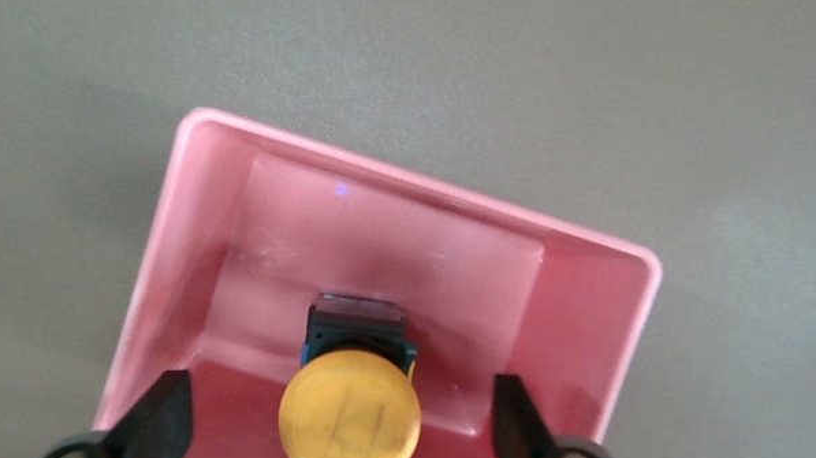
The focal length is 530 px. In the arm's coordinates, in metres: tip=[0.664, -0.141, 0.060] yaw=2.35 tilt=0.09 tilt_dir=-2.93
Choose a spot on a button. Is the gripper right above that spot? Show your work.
Button: pixel (347, 420)
Going straight down, the gripper lands at: (347, 388)
Error right in the picture ≈ 0.001 m
Error up in the picture ≈ -0.001 m
Picture right, in the arm's axes = (cos(yaw), sin(yaw)) = (cos(2.35), sin(2.35)) = (-0.703, 0.711)
Picture up, in the arm's axes = (-sin(yaw), cos(yaw)) = (-0.711, -0.703)
Move = error right * picture right + error up * picture up = 0.001 * (-0.703, 0.711) + (-0.001) * (-0.711, -0.703) = (0.000, 0.001) m
Goal = tip + move = (0.664, -0.141) + (0.000, 0.001) = (0.664, -0.140) m
Length of the move = sqrt(0.000^2 + 0.001^2) = 0.001 m
Lined up (within 0.02 m)? 0.001 < 0.02, so yes
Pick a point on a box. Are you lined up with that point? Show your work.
Box: pixel (391, 235)
Going straight down, the gripper lands at: (347, 388)
Error right in the picture ≈ 0.019 m
Error up in the picture ≈ 0.040 m
Picture right, in the arm's axes = (cos(yaw), sin(yaw)) = (cos(2.35), sin(2.35)) = (-0.703, 0.711)
Picture up, in the arm's axes = (-sin(yaw), cos(yaw)) = (-0.711, -0.703)
Move = error right * picture right + error up * picture up = 0.019 * (-0.703, 0.711) + 0.040 * (-0.711, -0.703) = (-0.042, -0.015) m
Goal = tip + move = (0.664, -0.141) + (-0.042, -0.015) = (0.622, -0.156) m
Length of the move = sqrt((-0.042)^2 + (-0.015)^2) = 0.045 m
Lined up (within 0.02 m)? 0.045 >= 0.02, so no
